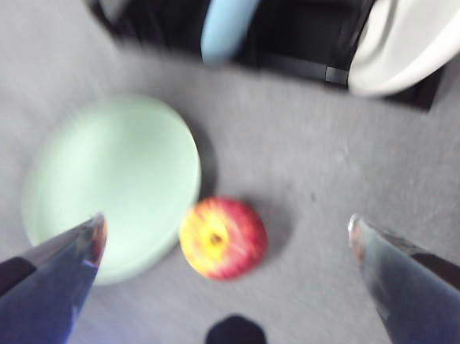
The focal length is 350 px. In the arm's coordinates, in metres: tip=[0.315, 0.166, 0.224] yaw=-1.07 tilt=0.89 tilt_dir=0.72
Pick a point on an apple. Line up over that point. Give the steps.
Apple: at (222, 238)
Going straight down, the gripper lands at: (288, 294)
Offset right in the picture ≈ -0.043 m
Offset up in the picture ≈ 0.035 m
Picture right, in the arm's axes = (cos(yaw), sin(yaw)) = (cos(-1.07), sin(-1.07)) = (0.480, -0.877)
Picture up, in the arm's axes = (-sin(yaw), cos(yaw)) = (0.877, 0.480)
Move = offset right × picture right + offset up × picture up = -0.043 × (0.480, -0.877) + 0.035 × (0.877, 0.480) = (0.010, 0.055) m
Target = tip + move = (0.315, 0.166) + (0.010, 0.055) = (0.325, 0.221) m
Distance to move = √(0.010² + 0.055²) = 0.056 m
Lined up before the move (within 0.02 m)? 0.056 ≥ 0.02, so no
